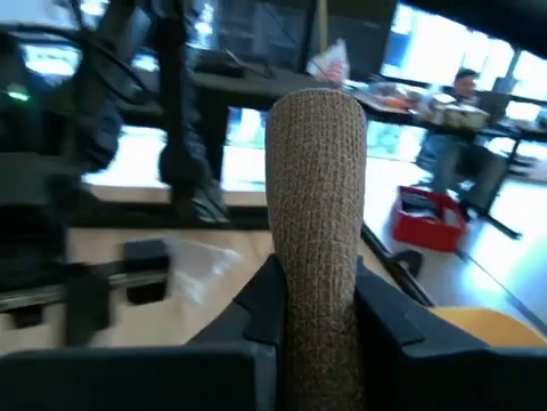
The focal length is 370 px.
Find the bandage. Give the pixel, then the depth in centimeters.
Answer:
[317, 230], 8.6 centimeters

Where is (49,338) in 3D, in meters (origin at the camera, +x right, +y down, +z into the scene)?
(-0.266, 0.158, 0.437)

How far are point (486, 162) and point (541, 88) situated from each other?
6.023ft

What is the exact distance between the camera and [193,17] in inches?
19.10

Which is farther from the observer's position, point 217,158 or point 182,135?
point 217,158

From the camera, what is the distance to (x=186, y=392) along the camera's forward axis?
0.036m

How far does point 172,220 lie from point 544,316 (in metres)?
2.169

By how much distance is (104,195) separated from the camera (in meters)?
0.733

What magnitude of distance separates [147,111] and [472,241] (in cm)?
250.8

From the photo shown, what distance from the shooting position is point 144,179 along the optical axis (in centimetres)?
83.0

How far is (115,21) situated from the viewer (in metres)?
0.374

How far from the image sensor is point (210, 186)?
0.769 meters

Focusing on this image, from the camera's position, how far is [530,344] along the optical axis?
389mm

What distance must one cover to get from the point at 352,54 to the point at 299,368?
364.3 centimetres

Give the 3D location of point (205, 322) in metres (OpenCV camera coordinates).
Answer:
(-0.091, 0.157, 0.497)

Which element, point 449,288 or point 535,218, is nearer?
point 449,288

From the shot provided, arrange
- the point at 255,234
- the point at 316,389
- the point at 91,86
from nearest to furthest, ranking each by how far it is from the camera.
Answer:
the point at 316,389
the point at 91,86
the point at 255,234

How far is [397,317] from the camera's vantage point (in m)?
0.067
